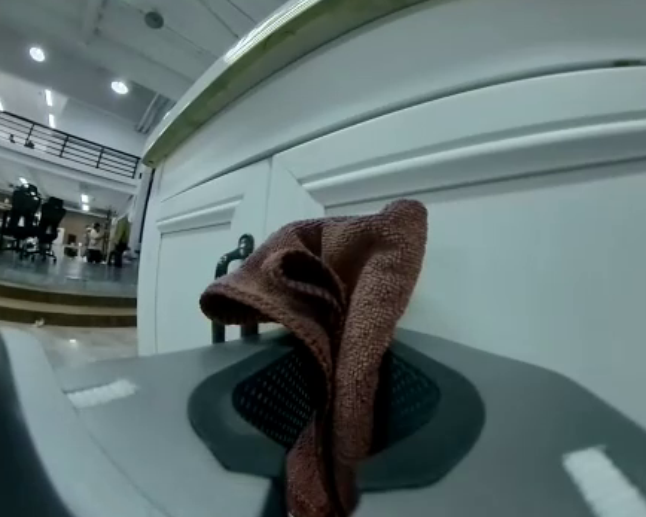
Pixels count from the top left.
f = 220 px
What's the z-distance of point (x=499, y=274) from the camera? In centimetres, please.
8.0 centimetres

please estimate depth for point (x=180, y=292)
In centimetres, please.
25.2 centimetres

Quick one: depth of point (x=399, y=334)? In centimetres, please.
9.1 centimetres

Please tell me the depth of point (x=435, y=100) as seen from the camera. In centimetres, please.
9.0 centimetres

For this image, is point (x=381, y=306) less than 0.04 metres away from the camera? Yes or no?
no

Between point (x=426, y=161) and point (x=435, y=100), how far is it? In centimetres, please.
3.6 centimetres

